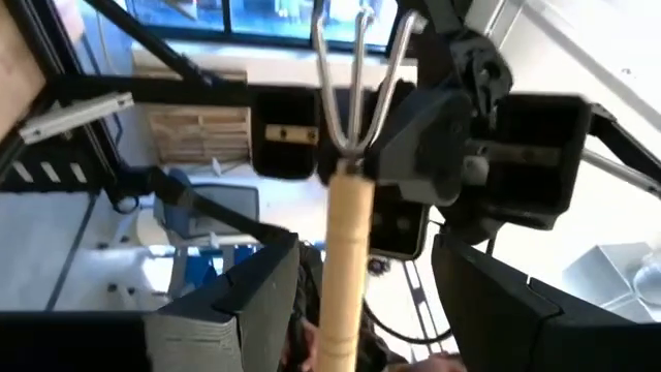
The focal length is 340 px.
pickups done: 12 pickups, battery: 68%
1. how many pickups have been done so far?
12 pickups have been done so far.
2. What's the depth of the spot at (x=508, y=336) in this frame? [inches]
2.6 inches.
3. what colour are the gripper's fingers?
black
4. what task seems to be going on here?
it looks like a three-pronged tool with a wooden handle is being held up in front of the gripper.
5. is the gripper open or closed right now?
it's open
